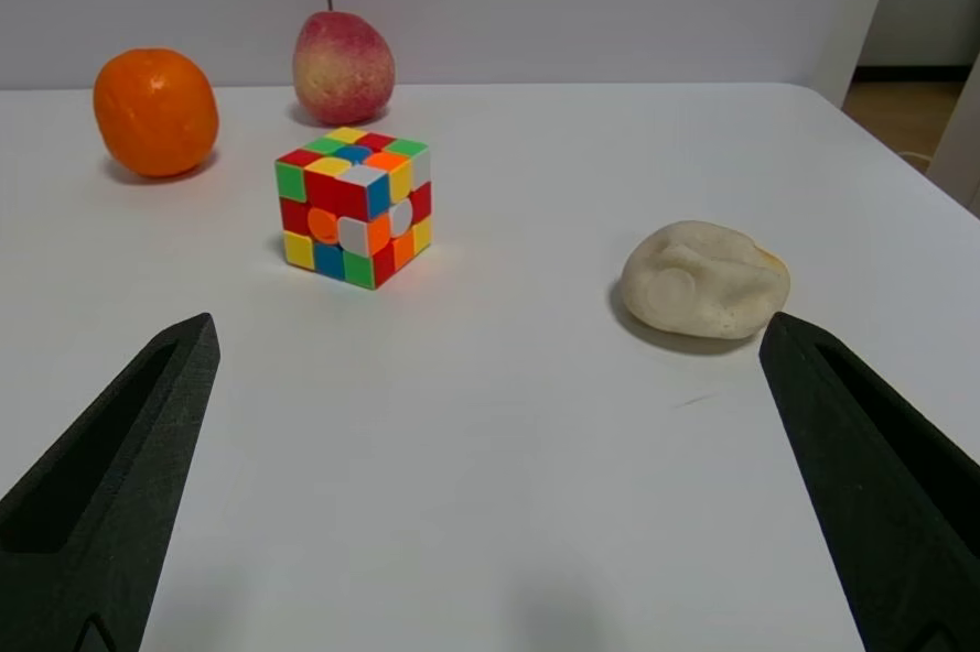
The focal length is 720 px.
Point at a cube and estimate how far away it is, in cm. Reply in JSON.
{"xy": [354, 178], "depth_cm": 33.0}
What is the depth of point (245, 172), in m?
0.478
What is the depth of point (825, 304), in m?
0.344
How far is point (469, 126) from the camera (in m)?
0.530
